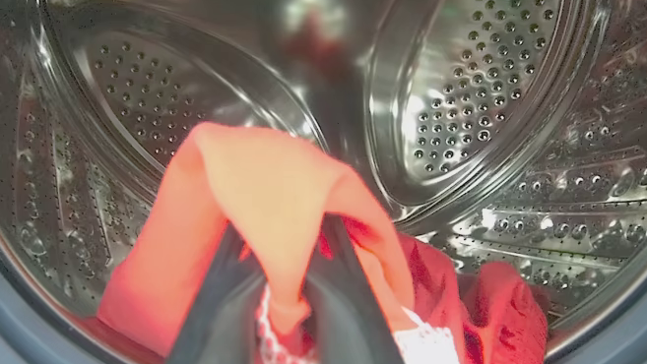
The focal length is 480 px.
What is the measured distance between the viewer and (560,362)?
0.777 feet

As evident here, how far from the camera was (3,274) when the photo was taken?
0.207 meters

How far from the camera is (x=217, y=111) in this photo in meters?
0.409

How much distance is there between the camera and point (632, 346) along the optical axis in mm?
211
